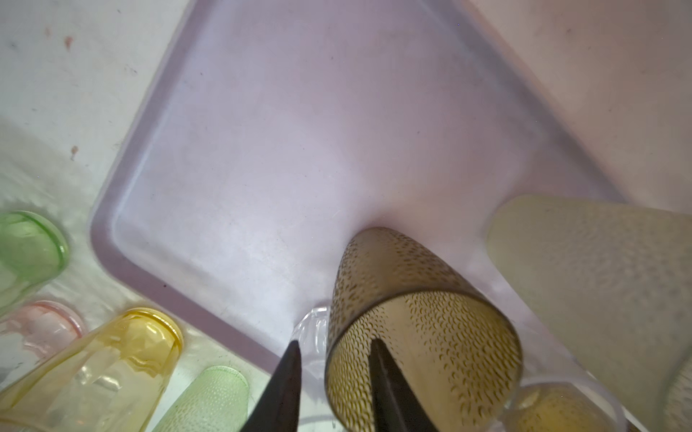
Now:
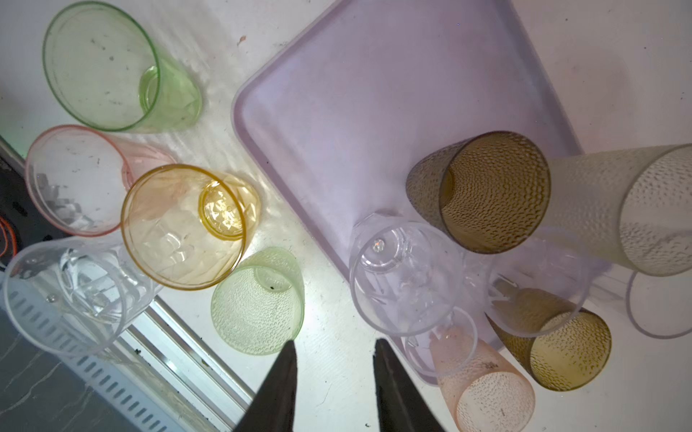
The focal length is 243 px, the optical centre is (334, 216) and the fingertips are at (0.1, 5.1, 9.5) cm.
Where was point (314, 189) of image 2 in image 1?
[231, 300]
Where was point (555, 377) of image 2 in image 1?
out of view
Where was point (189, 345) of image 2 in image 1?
out of view
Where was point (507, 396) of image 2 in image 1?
out of view
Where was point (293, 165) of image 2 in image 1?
[196, 280]
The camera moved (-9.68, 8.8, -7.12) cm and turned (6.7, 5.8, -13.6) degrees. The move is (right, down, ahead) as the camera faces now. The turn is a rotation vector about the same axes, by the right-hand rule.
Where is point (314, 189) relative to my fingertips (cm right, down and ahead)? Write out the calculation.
In image 1: (231, 300)
Lens distortion: small
Without the rotation = (231, 300) rotated by (-6.7, -5.8, 13.6) degrees = (173, 306)
Parallax in x = 173 − 314 = -141 px
Pixels from centre = 173 − 334 = -161 px
Depth = (focal length × move right − pixels from centre × move ahead) ÷ parallax = (243 × (-9.68) − (-161) × (-7.12)) ÷ (-141) = (-2352.24 − 1146.32) ÷ (-141) = -3498.56 ÷ (-141) = 24.8 cm
Right of the camera ≈ -2.1 cm
Down from the camera ≈ -2.5 cm
From the fingertips = (right, down, depth) − fingertips = (-2.1, -2.5, 24.8) − (0.1, 5.1, 9.5) = (-2.2, -7.6, 15.3) cm
Between the fingers? no
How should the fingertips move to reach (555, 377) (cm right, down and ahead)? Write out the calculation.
In image 1: out of view, so can't triangulate
Depth by eye ≈ 22.0 cm
Right of the camera ≈ 20.1 cm
Down from the camera ≈ 13.7 cm
From the fingertips = (right, down, depth) − fingertips = (20.1, 13.7, 22.0) − (0.1, 5.1, 9.5) = (20.0, 8.6, 12.5) cm
Between the fingers? no
